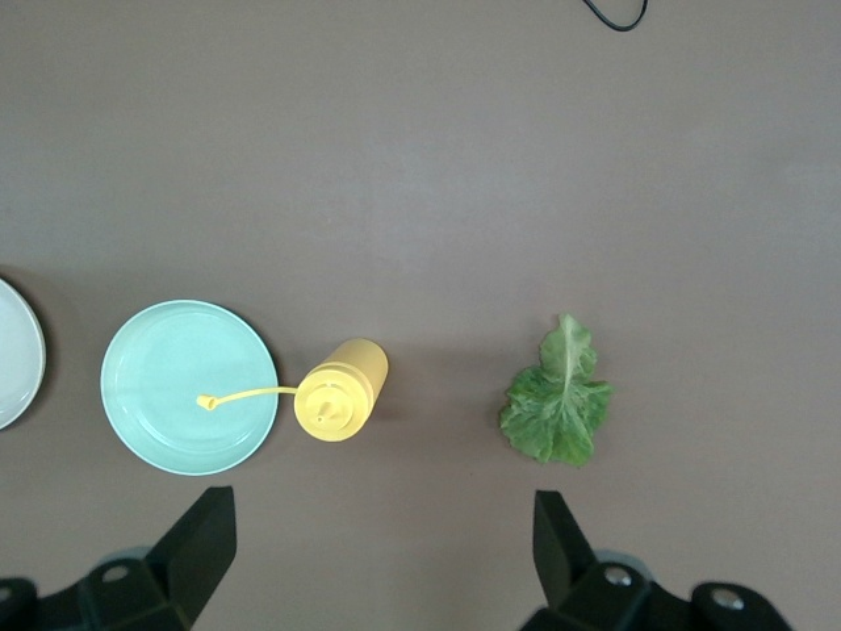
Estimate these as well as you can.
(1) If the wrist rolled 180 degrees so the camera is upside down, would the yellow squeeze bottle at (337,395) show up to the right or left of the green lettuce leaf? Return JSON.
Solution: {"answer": "right"}
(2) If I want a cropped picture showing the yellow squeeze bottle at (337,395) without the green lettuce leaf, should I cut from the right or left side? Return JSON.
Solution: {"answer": "right"}
